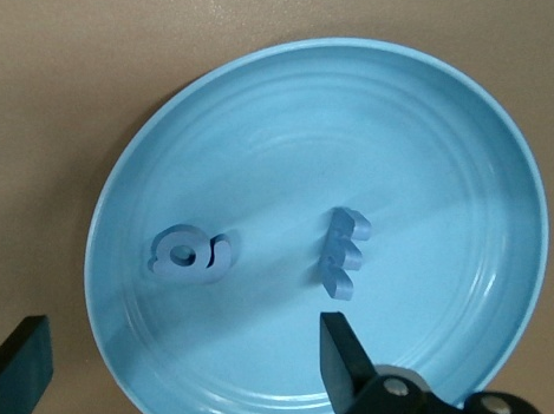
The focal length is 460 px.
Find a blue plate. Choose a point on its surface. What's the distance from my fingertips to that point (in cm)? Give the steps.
Where the fingertips would meet: pixel (186, 320), depth: about 16.4 cm
Blue plate: pixel (301, 129), depth: about 19.6 cm
Ahead = object depth - fingertip depth = 19.6 - 16.4 = 3.2 cm
Right of the fingertips: about 4.7 cm
Down from the fingertips: about -7.0 cm
Straight-line distance = sqrt(ahead^2 + right^2 + down^2) = sqrt(3.2^2 + 4.7^2 + (-7.0)^2) = 9.0 cm
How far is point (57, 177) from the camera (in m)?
0.20
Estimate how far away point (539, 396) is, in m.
0.24
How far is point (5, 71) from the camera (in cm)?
18.3
